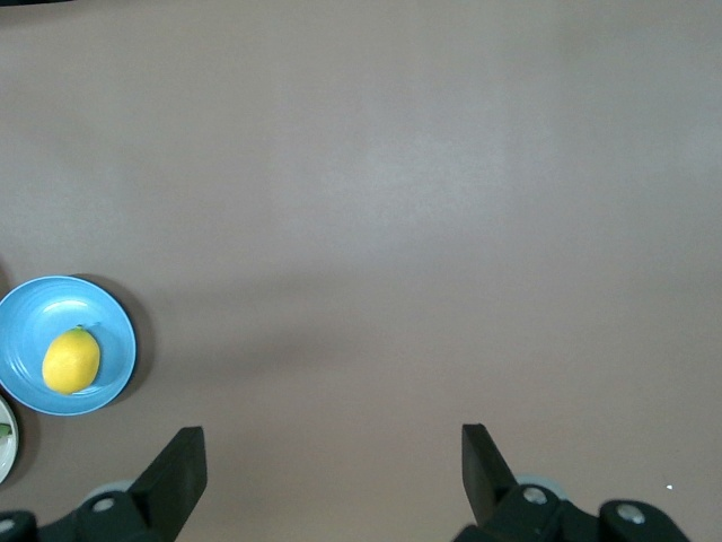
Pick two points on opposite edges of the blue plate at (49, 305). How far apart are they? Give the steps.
Physical span ≈ 19.5 cm
Edge pixels: (68, 277), (68, 414)
Span in the image = 414 - 277 = 137 px
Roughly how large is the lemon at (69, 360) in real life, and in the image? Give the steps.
Physical span ≈ 7.5 cm
Edge pixels: (58, 337), (83, 387)
Span in the image = √((83 - 58)² + (387 - 337)²) = 56 px
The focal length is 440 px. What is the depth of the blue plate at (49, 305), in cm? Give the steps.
Distance from the camera = focal length × physical span / span in the image = 440 × 19.5 / 137 = 62.6 cm
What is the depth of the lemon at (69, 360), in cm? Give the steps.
Distance from the camera = focal length × physical span / span in the image = 440 × 7.5 / 56 = 58.9 cm
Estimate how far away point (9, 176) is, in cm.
59.8
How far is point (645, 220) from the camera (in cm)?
63.2
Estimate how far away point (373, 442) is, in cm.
65.3
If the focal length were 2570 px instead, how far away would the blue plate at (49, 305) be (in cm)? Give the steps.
Distance from the camera = focal length × physical span / span in the image = 2570 × 19.5 / 137 = 365.8 cm
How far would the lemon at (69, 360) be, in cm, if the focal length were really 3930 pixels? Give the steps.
Distance from the camera = focal length × physical span / span in the image = 3930 × 7.5 / 56 = 526.3 cm
